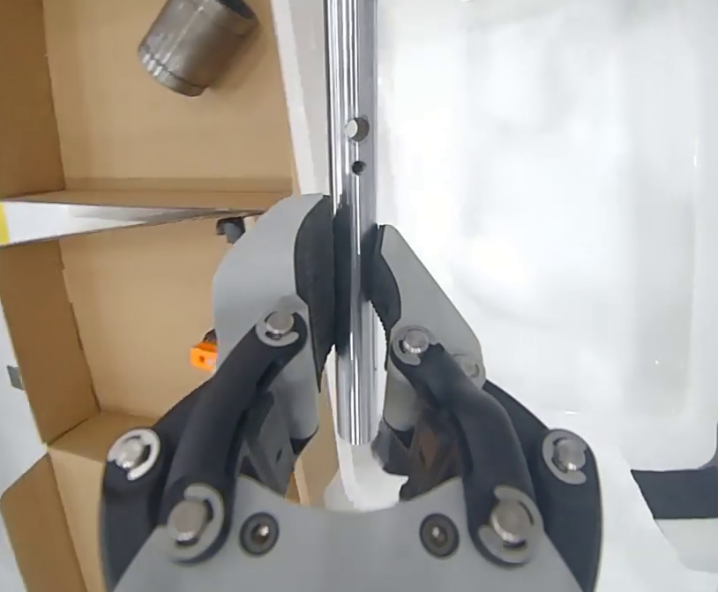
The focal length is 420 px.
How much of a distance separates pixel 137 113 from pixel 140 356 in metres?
0.237

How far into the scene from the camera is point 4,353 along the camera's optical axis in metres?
2.008

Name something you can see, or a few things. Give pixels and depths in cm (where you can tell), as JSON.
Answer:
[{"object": "dark metal sleeve", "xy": [197, 30], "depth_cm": 24.4}, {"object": "polished steel rod", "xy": [351, 104], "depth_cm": 11.3}, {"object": "clear plastic bin", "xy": [687, 263]}]

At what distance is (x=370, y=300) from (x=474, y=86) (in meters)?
0.179

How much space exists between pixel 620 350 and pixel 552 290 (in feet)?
0.174

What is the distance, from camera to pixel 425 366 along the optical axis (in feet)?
0.283

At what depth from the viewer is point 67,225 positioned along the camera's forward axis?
1.349ft

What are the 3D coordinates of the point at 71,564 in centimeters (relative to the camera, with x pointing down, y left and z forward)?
(28.0, 29.9, 45.1)

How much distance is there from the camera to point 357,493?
0.248m

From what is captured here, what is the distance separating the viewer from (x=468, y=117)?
24.7 cm

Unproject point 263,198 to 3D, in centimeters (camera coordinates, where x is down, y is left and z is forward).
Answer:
(-6.5, 6.5, 27.9)

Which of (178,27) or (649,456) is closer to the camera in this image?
(178,27)

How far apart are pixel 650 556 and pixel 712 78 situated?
12.01 inches

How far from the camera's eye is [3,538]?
2.548m

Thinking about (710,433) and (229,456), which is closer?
(229,456)

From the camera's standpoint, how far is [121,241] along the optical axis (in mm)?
393

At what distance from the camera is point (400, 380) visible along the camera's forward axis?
0.294ft

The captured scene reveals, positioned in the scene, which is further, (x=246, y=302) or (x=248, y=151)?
(x=248, y=151)
